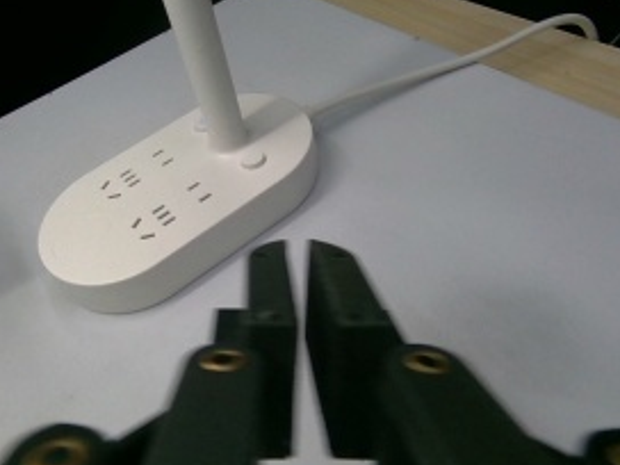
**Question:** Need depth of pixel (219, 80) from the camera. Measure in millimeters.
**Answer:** 263 millimeters.

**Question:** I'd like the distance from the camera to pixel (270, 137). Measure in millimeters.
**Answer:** 302 millimeters.

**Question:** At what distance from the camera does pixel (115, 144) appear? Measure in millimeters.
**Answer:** 372 millimeters.

